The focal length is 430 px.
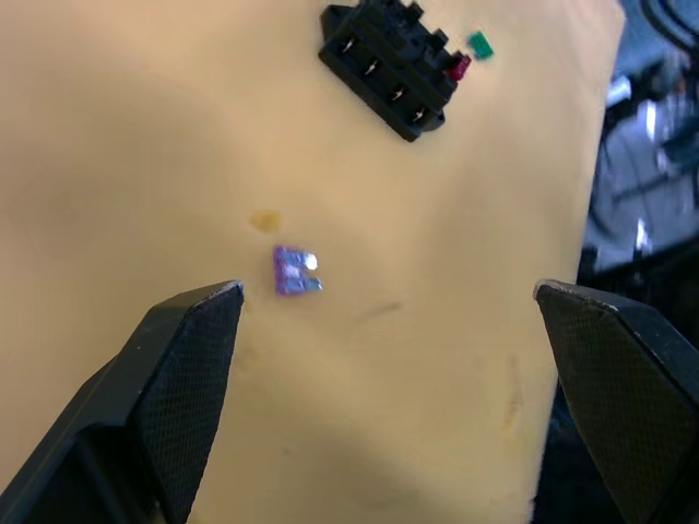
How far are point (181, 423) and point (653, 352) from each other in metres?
0.074

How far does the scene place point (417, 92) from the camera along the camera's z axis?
0.209m

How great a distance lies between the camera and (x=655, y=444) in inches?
2.49

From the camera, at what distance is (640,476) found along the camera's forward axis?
0.218 feet

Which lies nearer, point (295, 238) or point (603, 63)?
point (295, 238)

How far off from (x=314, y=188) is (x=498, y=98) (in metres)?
0.173

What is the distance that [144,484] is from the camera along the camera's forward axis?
0.201ft

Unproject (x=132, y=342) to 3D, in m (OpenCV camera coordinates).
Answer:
(-0.034, 0.014, 0.068)

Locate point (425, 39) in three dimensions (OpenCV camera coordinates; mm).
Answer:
(39, -107, 216)

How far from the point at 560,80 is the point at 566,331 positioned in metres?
0.336

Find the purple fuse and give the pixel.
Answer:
[296,271]

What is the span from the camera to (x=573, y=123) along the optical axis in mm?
345

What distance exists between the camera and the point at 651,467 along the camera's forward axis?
6.4cm

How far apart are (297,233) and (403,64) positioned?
0.324ft

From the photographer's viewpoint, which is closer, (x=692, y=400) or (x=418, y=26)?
(x=692, y=400)

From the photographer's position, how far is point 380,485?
5.84 inches

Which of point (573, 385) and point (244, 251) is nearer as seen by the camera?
point (573, 385)

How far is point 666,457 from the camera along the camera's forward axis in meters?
0.062
